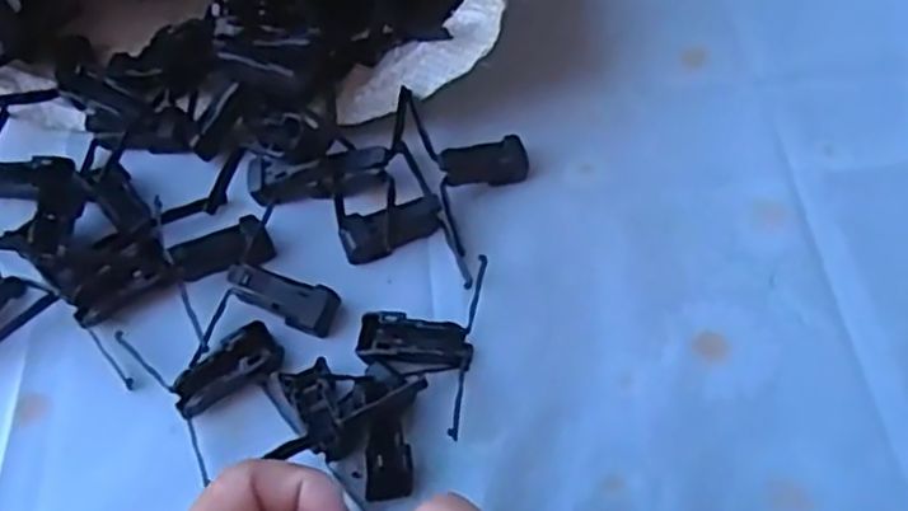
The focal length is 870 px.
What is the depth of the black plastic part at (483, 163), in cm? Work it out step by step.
Endpoints: (441, 170), (525, 151)
Physical size ≈ 4.1 cm
Size in the image = √((525 − 441)² + (170 − 151)²) = 86 px
Distance = focal length × physical size ÷ size in the image = 870 × 4.1 ÷ 86 = 41.5 cm
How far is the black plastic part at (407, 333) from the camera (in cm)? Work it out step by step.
Endpoints: (484, 254), (451, 437)
Physical size ≈ 8.0 cm
Size in the image = √((484 − 451)² + (437 − 254)²) = 186 px
Distance = focal length × physical size ÷ size in the image = 870 × 8.0 ÷ 186 = 37.4 cm
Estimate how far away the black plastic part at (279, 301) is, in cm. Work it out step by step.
Endpoints: (227, 280), (335, 316)
Physical size ≈ 5.0 cm
Size in the image = √((335 − 227)² + (316 − 280)²) = 114 px
Distance = focal length × physical size ÷ size in the image = 870 × 5.0 ÷ 114 = 38.2 cm
